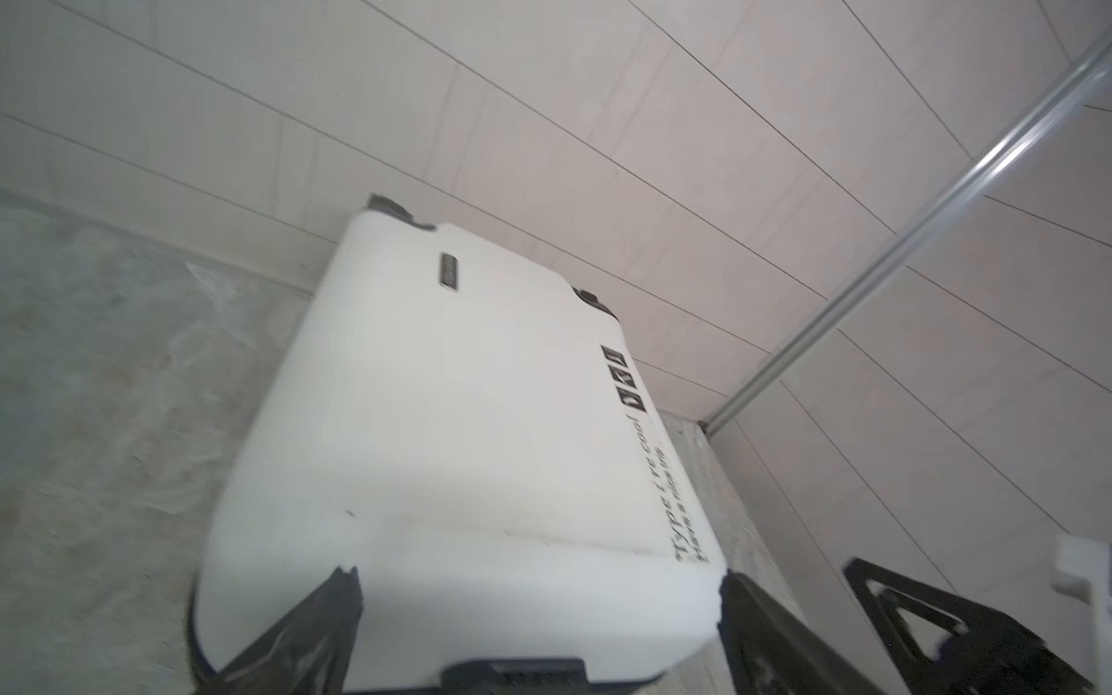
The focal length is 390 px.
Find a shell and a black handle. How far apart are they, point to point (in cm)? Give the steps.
Shell: pixel (468, 421), depth ≈ 21.9 cm
Black handle: pixel (511, 668), depth ≈ 18.9 cm
Gap in the image plane ≈ 11.1 cm
Depth gap = 21.9 − 18.9 = 3.0 cm
Straight-line distance = √(gap in the image plane² + depth gap²) = √(11.1² + 3.0²) = 11.5 cm
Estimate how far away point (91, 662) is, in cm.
23.4
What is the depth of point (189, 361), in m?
0.393
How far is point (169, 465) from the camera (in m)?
0.323
